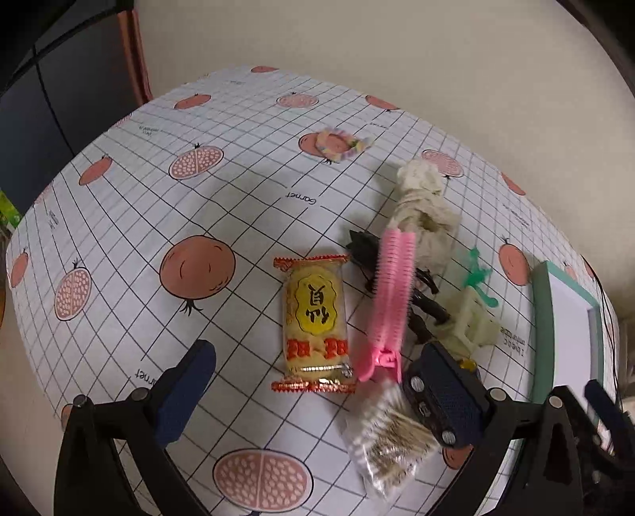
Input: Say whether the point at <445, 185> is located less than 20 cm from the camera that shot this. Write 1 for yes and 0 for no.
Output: 0
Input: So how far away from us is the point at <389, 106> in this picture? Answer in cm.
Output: Estimated at 36.3 cm.
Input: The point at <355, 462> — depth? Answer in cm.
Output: 11.7 cm, roughly.
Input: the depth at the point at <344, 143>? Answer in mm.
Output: I'd say 286 mm.
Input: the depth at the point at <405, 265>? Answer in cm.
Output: It's 15.7 cm away.
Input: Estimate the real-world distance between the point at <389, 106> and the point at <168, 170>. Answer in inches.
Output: I'd say 15.3 in.
